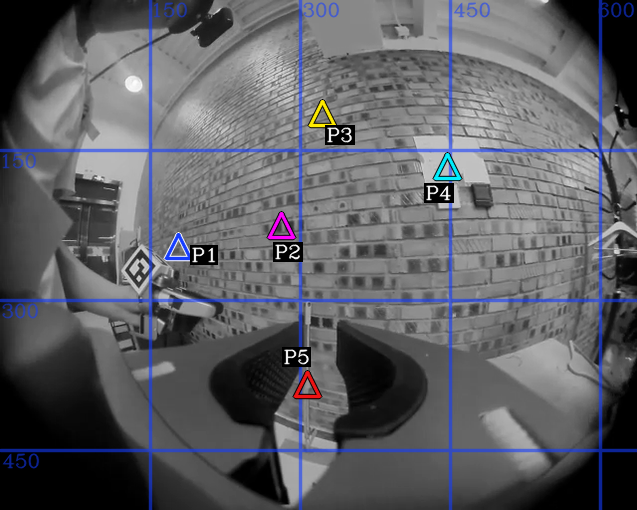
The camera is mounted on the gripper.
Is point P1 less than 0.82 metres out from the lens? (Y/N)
N

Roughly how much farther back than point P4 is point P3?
Seen from the camera, point P3 lies further off than point P4 by about 0.173 metres.

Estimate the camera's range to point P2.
Seen from the camera, point P2 lies at a depth of 0.683 metres.

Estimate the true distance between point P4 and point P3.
In the real scene, point P4 and point P3 are separated by 0.629 metres, point to point.

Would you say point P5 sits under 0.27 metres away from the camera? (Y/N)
N

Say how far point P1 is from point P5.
Measured point to point, point P1 and point P5 are 1.516 metres apart.

